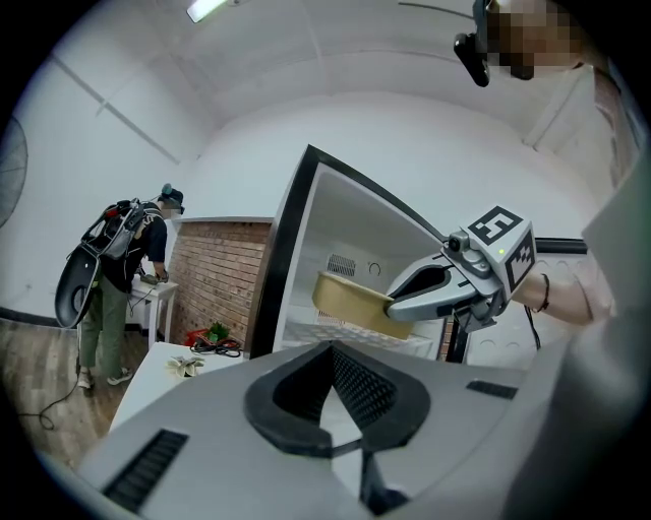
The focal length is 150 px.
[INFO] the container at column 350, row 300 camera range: 174mm.
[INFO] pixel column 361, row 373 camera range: 69mm.
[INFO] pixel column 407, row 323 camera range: 185mm.
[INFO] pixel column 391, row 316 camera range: 174mm.
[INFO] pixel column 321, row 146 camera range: 976mm.
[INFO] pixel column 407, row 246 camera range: 363mm.
